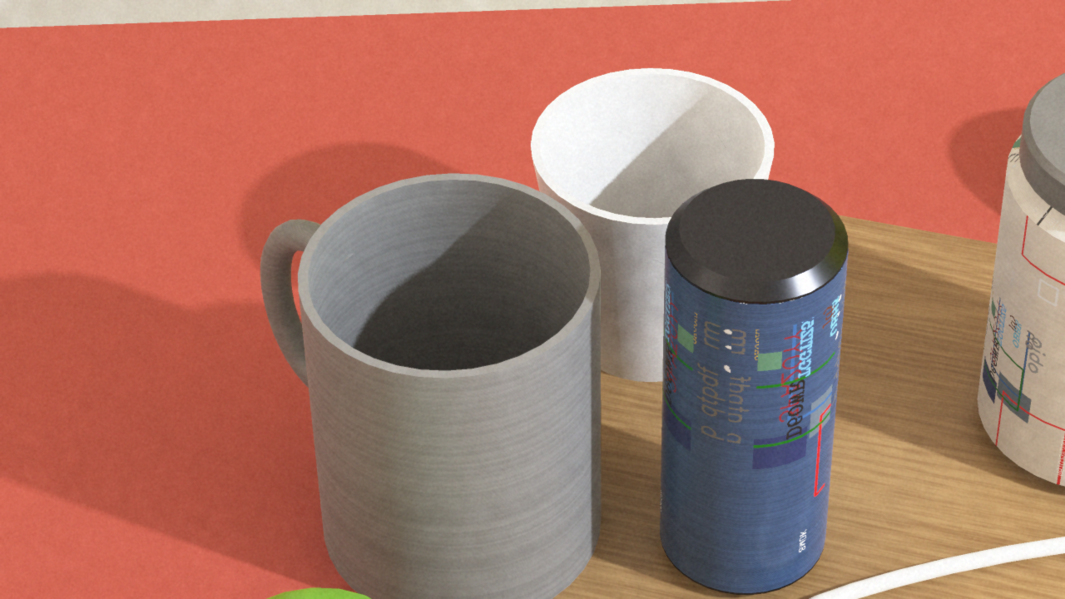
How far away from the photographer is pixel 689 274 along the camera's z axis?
2.605ft

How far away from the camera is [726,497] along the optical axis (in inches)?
33.21

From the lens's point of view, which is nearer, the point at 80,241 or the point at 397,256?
the point at 397,256

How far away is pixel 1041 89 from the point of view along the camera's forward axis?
0.860 m

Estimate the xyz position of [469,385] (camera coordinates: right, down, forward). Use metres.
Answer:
(-0.018, 0.025, 0.799)

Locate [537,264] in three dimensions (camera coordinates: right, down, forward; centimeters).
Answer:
(0.2, -1.1, 87.2)

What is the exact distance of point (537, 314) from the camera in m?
0.887

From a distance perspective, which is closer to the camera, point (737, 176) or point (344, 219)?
point (344, 219)

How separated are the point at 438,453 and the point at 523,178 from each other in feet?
0.754

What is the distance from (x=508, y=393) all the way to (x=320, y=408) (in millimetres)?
66

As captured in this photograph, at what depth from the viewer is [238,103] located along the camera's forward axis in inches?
41.87

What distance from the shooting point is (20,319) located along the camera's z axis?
0.978 metres

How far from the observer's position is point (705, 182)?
95.6 cm

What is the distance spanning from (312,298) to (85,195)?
213 mm

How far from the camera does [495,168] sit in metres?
1.033

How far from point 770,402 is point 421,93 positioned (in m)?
0.296

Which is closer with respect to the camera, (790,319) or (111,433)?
(790,319)

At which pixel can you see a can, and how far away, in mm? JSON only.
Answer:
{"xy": [750, 383], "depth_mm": 809}

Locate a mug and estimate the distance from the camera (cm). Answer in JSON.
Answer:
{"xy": [451, 440], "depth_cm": 81.4}
